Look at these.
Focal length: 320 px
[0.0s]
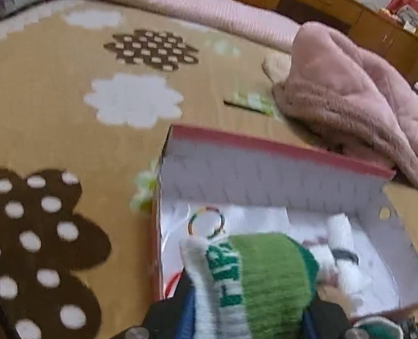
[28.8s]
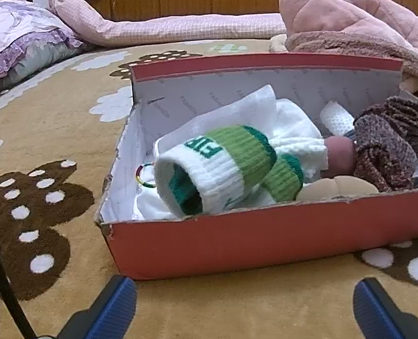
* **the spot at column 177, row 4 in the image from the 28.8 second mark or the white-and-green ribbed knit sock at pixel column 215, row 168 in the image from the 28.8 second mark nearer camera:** The white-and-green ribbed knit sock at pixel column 215, row 168 in the image from the 28.8 second mark.
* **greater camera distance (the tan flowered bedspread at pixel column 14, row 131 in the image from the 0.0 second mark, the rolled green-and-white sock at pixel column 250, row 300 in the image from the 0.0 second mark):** The tan flowered bedspread.
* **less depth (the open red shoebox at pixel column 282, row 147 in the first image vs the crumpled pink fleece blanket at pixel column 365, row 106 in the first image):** The open red shoebox.
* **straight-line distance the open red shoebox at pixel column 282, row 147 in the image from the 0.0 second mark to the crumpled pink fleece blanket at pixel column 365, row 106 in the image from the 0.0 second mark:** 271 mm.
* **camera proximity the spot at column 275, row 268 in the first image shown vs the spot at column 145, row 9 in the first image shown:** The spot at column 275, row 268 in the first image shown.
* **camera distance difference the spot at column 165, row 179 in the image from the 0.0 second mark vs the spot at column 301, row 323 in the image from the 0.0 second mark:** 221 mm.
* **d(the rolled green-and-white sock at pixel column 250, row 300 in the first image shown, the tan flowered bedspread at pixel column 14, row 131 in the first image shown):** 388 mm.
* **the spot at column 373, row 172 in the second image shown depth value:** 188 mm.
